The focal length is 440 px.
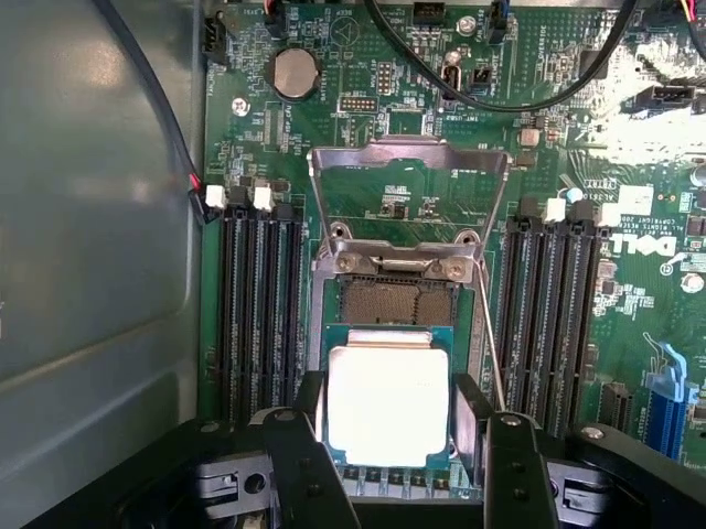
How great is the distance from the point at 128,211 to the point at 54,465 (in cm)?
8.2

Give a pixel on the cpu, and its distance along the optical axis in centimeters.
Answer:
[388,398], 14.1 centimeters

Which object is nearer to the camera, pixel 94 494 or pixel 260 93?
pixel 94 494

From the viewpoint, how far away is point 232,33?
7.50 inches

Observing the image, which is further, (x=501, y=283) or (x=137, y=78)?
(x=501, y=283)

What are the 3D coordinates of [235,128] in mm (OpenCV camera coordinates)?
(-53, -64, 195)

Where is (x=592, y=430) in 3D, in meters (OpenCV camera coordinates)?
(0.057, 0.038, 0.102)

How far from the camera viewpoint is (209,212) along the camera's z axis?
191 millimetres

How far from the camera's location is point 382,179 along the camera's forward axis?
0.190 metres

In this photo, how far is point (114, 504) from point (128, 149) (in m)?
0.115

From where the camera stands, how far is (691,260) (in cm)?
18.0

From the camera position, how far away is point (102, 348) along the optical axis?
0.466 ft

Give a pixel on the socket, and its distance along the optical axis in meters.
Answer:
(397, 299), 0.189 meters

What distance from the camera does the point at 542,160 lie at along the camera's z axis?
182 millimetres

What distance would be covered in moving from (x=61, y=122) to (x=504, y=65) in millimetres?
162

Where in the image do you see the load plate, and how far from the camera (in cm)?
[408, 154], 13.0 cm

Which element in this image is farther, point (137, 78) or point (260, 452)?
point (137, 78)

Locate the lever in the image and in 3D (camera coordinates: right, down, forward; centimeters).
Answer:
(491, 332), at (6.0, 2.7, 18.7)

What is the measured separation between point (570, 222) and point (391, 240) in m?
0.073

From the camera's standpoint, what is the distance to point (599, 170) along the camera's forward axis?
0.591ft

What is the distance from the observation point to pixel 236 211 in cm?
18.3
